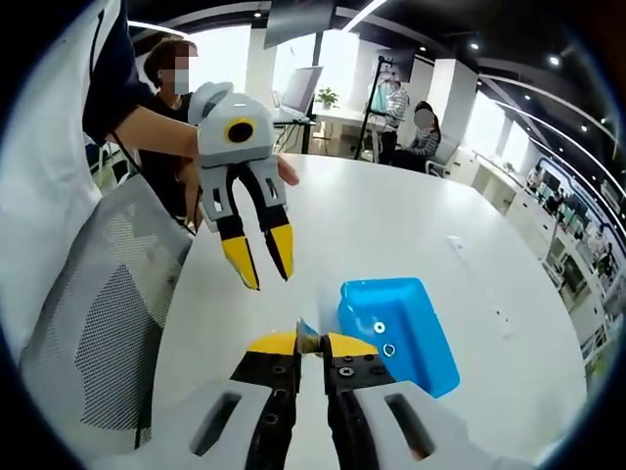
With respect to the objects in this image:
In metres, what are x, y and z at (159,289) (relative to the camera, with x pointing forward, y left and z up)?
(0.254, 0.242, -0.077)

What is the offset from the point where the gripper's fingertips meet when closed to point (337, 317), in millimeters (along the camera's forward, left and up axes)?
(145, -29, -45)

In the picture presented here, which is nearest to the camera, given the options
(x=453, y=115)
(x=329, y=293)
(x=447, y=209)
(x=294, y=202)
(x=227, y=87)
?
(x=227, y=87)

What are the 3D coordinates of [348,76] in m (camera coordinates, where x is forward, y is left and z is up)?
(2.955, -0.654, 3.065)

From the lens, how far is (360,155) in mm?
2441

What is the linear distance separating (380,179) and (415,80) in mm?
4091

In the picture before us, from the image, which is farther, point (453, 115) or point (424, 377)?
point (453, 115)

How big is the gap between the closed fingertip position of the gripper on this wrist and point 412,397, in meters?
0.083

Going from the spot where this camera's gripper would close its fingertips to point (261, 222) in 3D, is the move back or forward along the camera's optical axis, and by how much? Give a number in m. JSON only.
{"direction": "forward", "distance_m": 0.066}

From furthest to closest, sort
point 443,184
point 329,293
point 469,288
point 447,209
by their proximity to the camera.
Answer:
point 443,184 > point 447,209 > point 469,288 > point 329,293

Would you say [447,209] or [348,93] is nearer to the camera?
[447,209]

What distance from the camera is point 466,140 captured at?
313.4cm

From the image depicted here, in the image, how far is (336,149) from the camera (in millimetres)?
2817

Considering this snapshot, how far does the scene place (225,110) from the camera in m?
0.140

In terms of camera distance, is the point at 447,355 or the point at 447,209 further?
the point at 447,209

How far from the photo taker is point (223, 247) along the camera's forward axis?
165mm

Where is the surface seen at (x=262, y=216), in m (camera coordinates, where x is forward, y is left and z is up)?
(0.190, 0.048, 0.022)

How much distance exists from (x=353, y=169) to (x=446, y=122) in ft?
12.571

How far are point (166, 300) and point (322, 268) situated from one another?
0.860 feet

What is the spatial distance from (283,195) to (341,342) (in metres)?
0.151

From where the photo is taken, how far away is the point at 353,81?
118.93 inches

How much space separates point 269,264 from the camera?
0.324 metres

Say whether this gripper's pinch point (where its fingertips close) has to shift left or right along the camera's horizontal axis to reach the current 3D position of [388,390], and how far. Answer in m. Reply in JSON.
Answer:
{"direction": "right", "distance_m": 0.022}

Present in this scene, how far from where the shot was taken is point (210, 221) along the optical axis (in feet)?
0.559

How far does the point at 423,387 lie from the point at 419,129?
236.5 centimetres

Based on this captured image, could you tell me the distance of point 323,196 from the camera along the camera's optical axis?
20.10 inches

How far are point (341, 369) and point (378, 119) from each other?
2376 mm
